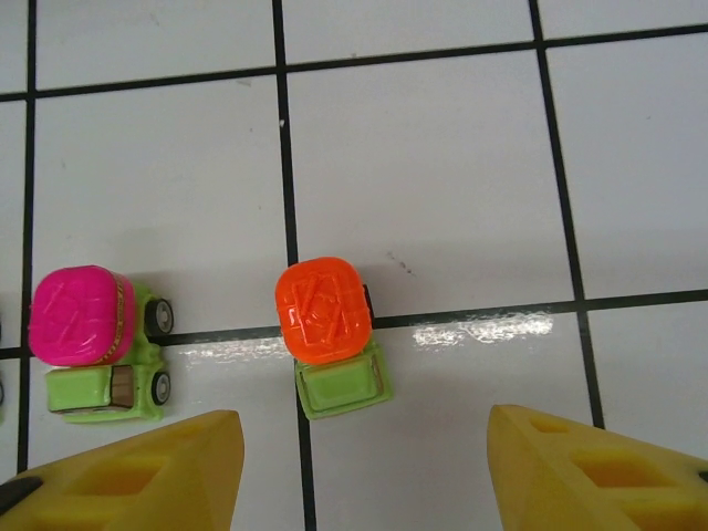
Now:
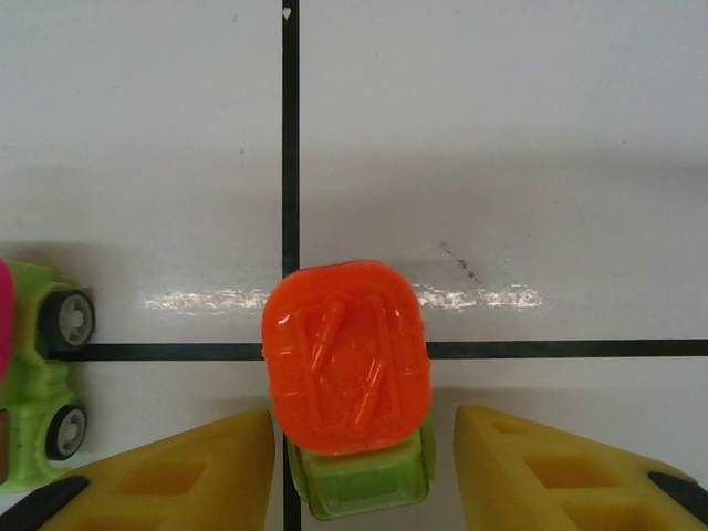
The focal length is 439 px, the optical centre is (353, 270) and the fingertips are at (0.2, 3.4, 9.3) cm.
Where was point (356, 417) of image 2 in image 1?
[327, 337]
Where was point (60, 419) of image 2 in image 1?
[156, 378]
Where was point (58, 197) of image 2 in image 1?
[148, 245]
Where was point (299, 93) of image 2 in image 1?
[292, 171]
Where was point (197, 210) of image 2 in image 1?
[234, 246]
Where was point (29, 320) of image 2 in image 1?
[140, 315]
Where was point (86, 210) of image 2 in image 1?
[166, 251]
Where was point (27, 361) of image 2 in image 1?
[139, 340]
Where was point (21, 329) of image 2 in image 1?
[137, 319]
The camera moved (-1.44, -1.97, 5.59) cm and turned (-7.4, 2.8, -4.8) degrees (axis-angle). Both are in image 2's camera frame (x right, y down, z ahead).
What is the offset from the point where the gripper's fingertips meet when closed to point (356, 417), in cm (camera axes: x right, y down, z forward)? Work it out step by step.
Same point in image 1: (327, 337)
Lens distortion: small
Corrected for the turn = (327, 337) rotated by (7.4, -2.8, 4.8) degrees = (303, 277)
Parallax in y = 277 − 417 = -140 px
Pixels from centre = 277 − 270 = 7 px
Depth = (focal length × move down − pixels from centre × move ahead) ÷ parallax = (439 × (-1.97) − 7 × 5.59) ÷ (-140) = (-864.83 − 39.13) ÷ (-140) = -903.96 ÷ (-140) = 6.5 cm
Right of the camera = (x − centre x) × depth ÷ focal length = (356 − 353) × 6.5 ÷ 439 = 0.0 cm
Down from the camera = (y − centre y) × depth ÷ focal length = (417 − 270) × 6.5 ÷ 439 = 2.2 cm
Offset = (right, down, depth) − fingertips = (0.0, 2.2, 6.5) − (0.2, 3.4, 9.3) = (-0.2, -1.2, -2.8) cm
If I closed now, would that point be between the fingertips? no
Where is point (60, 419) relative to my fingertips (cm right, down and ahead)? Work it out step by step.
Same point in image 1: (156, 378)
Lens distortion: small
Corrected for the turn = (156, 378) rotated by (7.4, -2.8, 4.8) degrees = (128, 304)
Parallax in y = 304 − 419 = -115 px
Pixels from centre = 304 − 270 = 34 px
Depth = (focal length × move down − pixels from centre × move ahead) ÷ parallax = (439 × (-1.97) − 34 × 5.59) ÷ (-115) = (-864.83 − 190.06) ÷ (-115) = -1054.89 ÷ (-115) = 9.2 cm
Right of the camera ≈ -6.3 cm
Down from the camera ≈ 3.2 cm
Offset = (right, down, depth) − fingertips = (-6.3, 3.2, 9.2) − (0.2, 3.4, 9.3) = (-6.5, -0.2, -0.1) cm
If I closed now, would that point be between the fingertips? no
